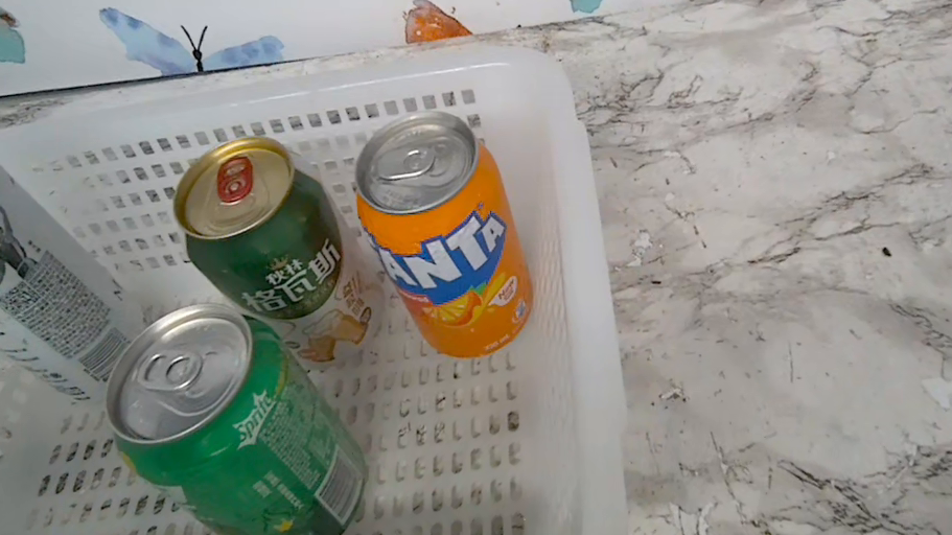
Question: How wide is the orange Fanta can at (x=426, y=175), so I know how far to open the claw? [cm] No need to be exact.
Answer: 6 cm

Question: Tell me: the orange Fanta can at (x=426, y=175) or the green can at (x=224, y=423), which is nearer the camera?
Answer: The green can

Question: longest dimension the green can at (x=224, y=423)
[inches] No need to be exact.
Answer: 4 in

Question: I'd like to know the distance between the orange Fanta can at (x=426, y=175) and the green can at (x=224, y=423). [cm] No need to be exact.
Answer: 12 cm

